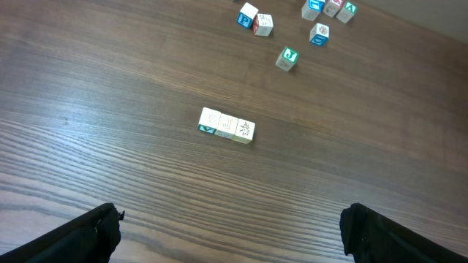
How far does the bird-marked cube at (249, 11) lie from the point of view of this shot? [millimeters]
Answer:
468 mm
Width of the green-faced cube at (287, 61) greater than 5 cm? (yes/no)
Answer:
No
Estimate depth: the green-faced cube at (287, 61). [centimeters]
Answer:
45.9 cm
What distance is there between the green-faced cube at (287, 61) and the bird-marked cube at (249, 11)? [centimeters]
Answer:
12.5 cm
